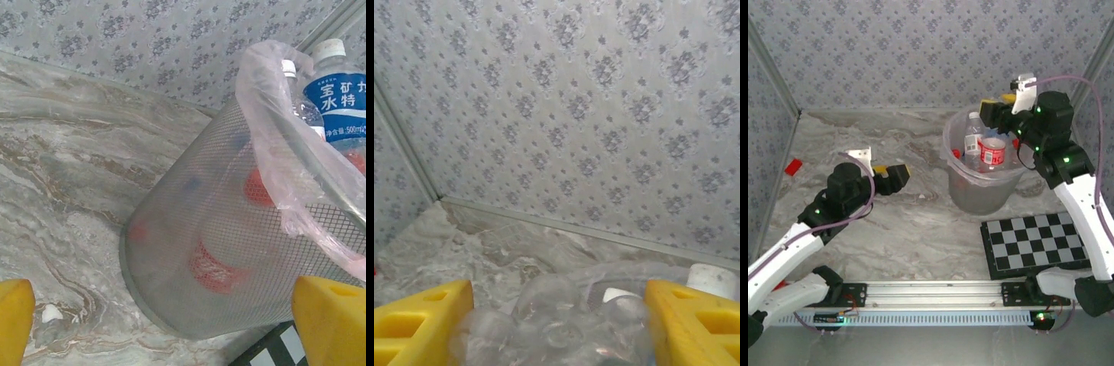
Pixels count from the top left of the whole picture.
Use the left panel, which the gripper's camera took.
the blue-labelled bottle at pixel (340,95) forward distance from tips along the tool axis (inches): 8.6
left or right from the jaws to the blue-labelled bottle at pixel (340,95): right
